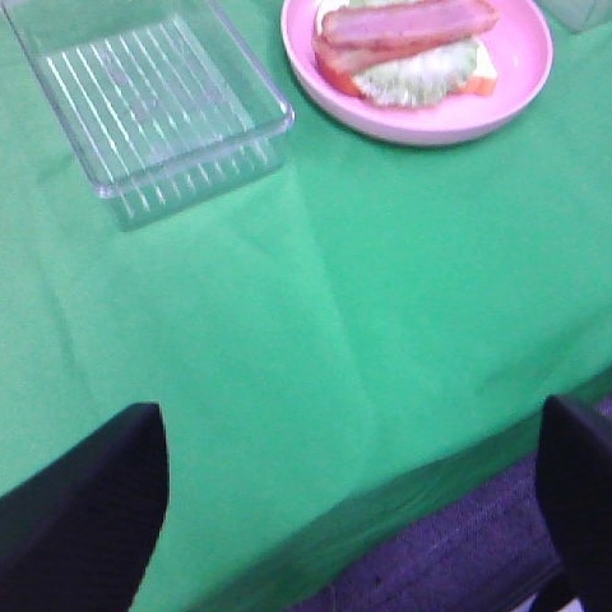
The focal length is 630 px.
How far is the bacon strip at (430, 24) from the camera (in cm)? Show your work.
Real size ≈ 13.3 cm
Edges: (323, 24), (494, 24)
Apparent size = 494 - 323 = 171 px
Depth = focal length · real size / apparent size = 630 · 13.3 / 171 = 49.0 cm
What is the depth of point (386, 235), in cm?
42.7
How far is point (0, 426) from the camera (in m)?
0.34
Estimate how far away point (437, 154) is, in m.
0.47
